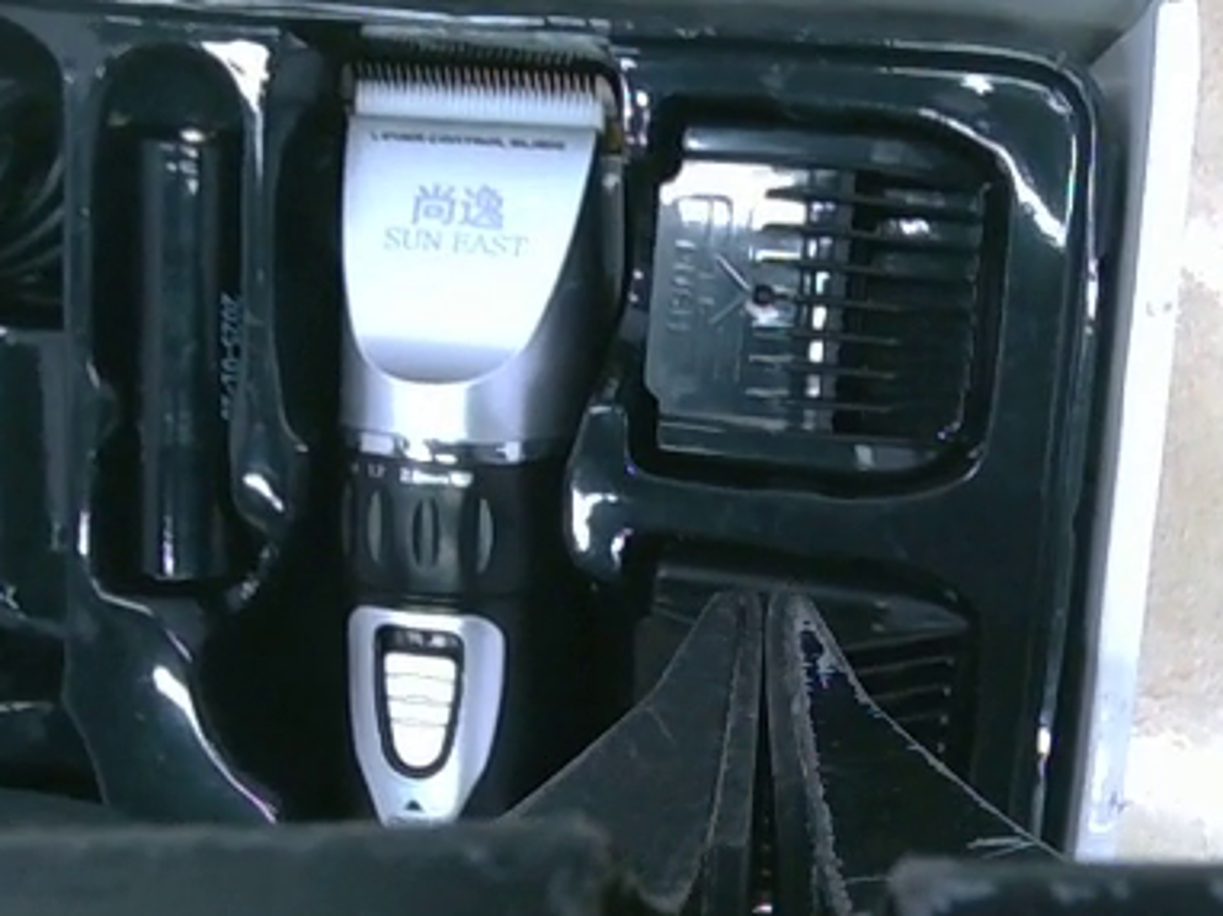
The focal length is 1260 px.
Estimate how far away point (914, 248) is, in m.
0.174
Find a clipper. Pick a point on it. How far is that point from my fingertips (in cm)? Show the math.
Where the fingertips would meet: at (766, 623), depth ≈ 14.9 cm
Clipper: at (478, 229), depth ≈ 18.5 cm
Ahead = object depth - fingertip depth = 18.5 - 14.9 = 3.6 cm
Right of the fingertips ≈ -4.3 cm
Down from the fingertips ≈ -5.4 cm
Distance = √(ahead² + right² + down²) = √(3.6² + (-4.3)² + (-5.4)²) = 7.8 cm
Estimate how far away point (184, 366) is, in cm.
18.4
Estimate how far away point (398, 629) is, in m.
0.186
